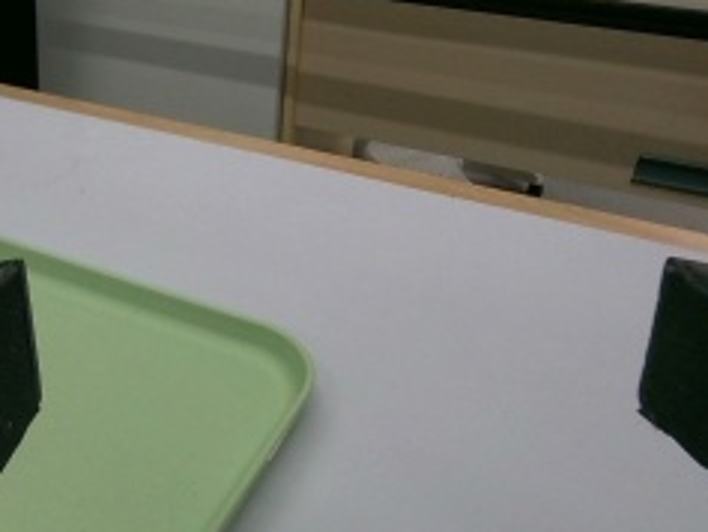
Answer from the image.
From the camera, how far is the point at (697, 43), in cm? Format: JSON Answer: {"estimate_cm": 119.6}
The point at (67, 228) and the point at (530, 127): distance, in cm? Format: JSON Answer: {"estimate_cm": 116.9}
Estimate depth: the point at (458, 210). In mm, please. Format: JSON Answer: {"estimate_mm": 434}
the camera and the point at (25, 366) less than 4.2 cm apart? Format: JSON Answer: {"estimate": false}
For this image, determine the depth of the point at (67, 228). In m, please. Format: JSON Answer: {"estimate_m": 0.343}
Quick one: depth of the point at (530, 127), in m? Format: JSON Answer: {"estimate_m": 1.360}
